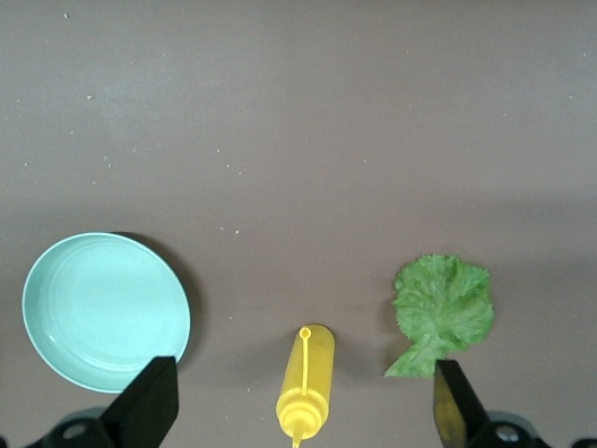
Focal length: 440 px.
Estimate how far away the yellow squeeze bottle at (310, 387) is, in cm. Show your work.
True size ≈ 4.8 cm
Edge pixels: (282, 379), (330, 393)
Apparent size = √((330 − 282)² + (393 − 379)²) = 50 px
Distance from the camera = focal length × true size / apparent size = 440 × 4.8 / 50 = 42.2 cm
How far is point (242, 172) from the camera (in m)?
0.50
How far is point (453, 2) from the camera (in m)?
0.46
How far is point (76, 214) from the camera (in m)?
0.51
